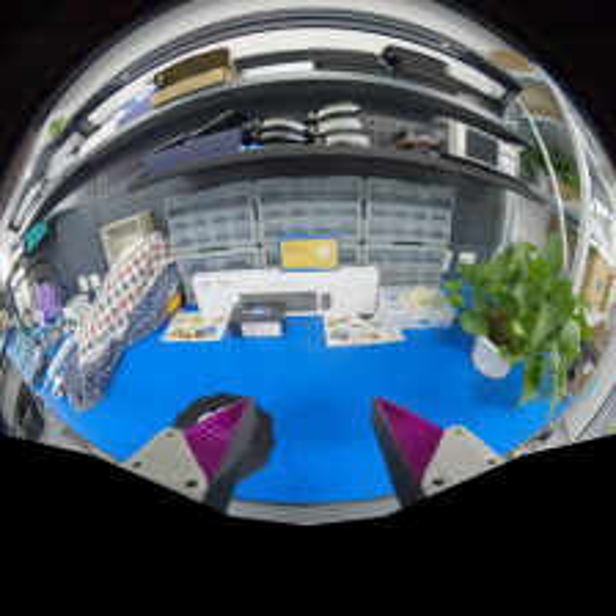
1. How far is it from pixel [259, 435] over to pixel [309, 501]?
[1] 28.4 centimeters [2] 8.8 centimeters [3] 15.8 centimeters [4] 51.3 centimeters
[3]
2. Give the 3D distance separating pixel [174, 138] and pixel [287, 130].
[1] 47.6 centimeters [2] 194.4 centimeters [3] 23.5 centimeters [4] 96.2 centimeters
[1]
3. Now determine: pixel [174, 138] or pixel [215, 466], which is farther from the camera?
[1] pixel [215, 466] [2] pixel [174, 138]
[2]
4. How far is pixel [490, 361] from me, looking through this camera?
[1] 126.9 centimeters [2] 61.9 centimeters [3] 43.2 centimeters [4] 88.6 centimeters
[3]
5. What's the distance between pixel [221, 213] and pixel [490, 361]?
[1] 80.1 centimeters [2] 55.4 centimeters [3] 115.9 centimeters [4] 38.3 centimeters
[1]
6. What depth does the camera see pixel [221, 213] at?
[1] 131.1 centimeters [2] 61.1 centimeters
[2]
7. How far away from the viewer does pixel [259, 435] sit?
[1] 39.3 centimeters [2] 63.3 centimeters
[1]
